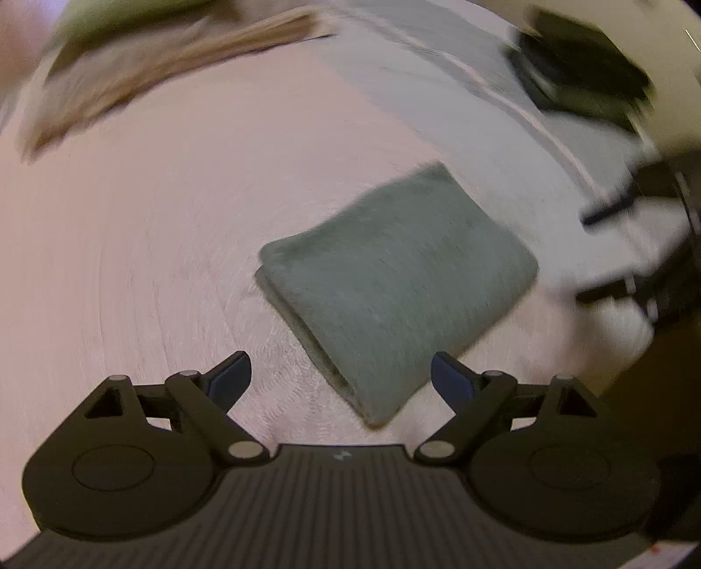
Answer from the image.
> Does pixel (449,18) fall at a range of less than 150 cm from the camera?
yes
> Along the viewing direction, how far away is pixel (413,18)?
65.7 cm
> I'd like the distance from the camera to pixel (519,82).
53.0 cm
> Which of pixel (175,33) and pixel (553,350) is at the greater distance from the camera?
pixel (175,33)
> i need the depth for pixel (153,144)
39.0 cm
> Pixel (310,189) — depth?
34.9 cm
